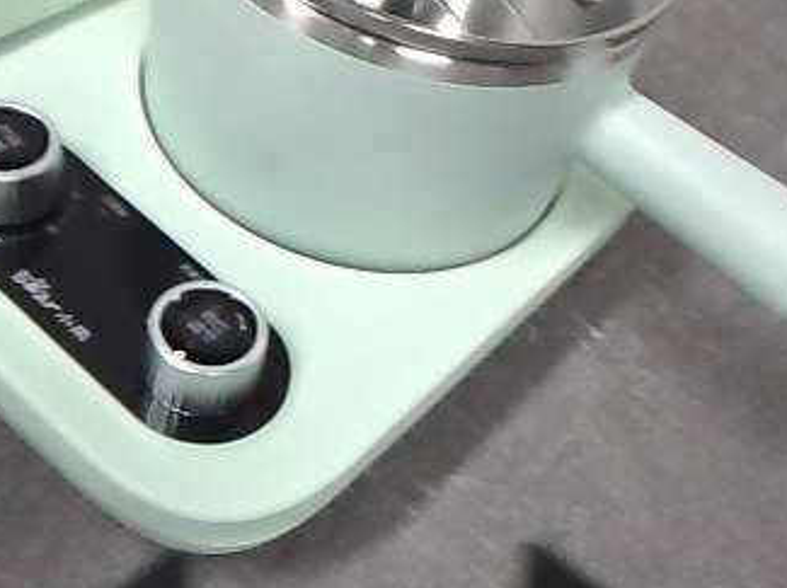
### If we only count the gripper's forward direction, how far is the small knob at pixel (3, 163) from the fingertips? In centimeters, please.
Close to 20.0 centimeters.

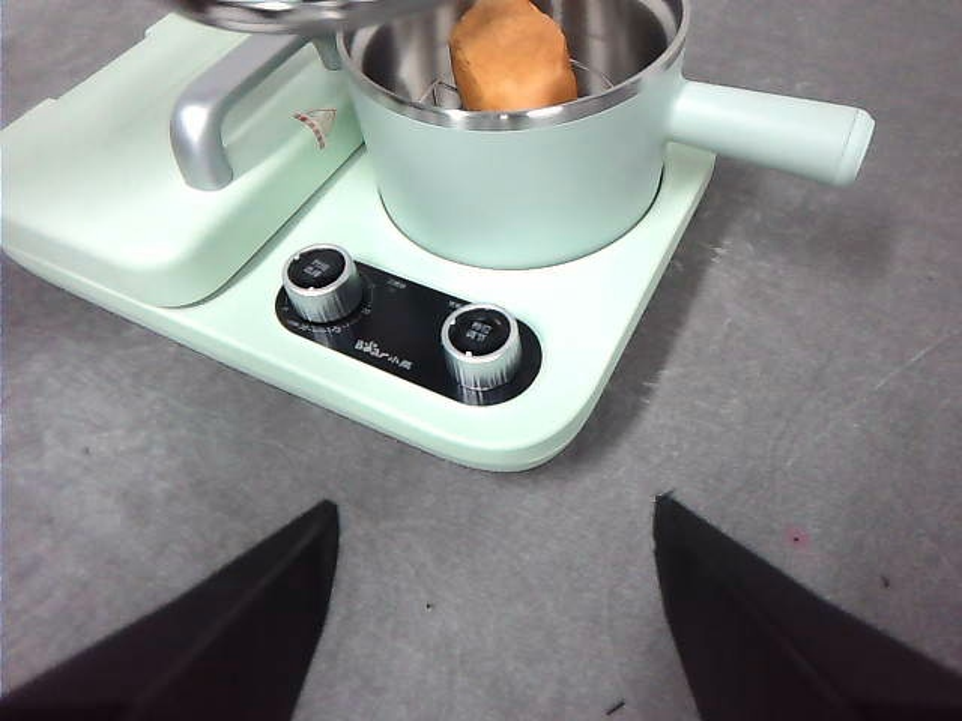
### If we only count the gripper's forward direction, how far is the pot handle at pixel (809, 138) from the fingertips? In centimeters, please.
Close to 18.6 centimeters.

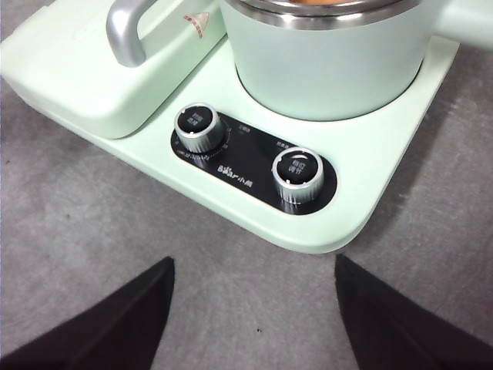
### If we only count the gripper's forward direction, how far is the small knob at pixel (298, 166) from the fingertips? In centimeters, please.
Close to 10.8 centimeters.

